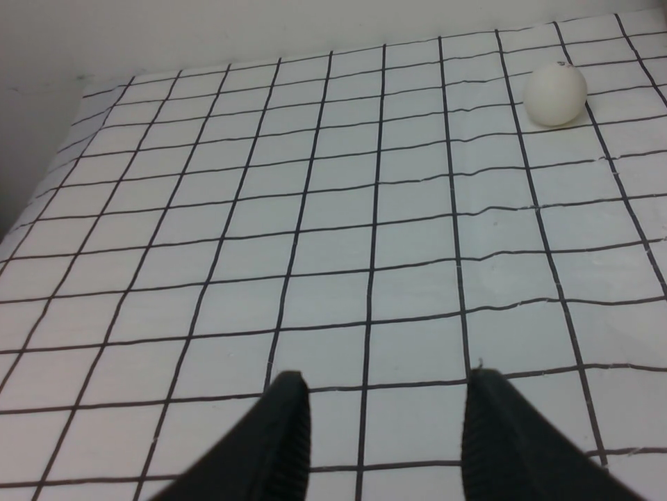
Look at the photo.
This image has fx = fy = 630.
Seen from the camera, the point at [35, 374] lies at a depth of 0.304 m.
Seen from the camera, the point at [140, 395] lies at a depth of 0.285 m.
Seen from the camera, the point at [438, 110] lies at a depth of 0.446 m.
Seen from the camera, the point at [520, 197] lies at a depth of 0.348 m.
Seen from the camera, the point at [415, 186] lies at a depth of 0.377 m.
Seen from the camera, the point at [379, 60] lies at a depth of 0.523 m.
